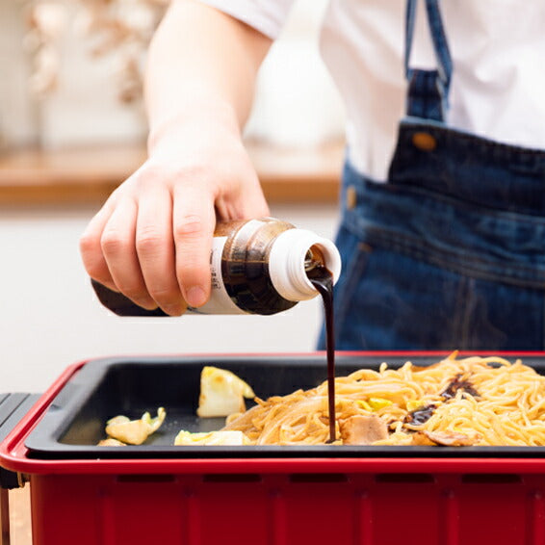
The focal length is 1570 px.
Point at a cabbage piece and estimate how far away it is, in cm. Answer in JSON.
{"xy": [212, 438], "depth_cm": 96.8}
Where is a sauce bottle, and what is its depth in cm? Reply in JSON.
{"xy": [251, 270], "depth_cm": 93.4}
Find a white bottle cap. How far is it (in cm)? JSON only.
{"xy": [295, 263], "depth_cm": 92.2}
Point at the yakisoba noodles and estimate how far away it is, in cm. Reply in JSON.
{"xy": [436, 408], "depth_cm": 100.0}
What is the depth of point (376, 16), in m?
1.222
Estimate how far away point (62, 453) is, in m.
0.884
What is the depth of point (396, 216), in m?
1.243
